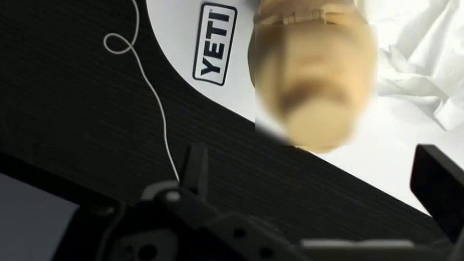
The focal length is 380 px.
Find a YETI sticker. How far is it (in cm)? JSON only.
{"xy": [215, 43], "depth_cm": 46.6}
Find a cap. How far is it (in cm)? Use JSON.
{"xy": [320, 124], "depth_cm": 21.3}
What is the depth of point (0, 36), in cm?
124.2
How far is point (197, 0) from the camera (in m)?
0.441
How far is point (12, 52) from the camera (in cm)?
126.7
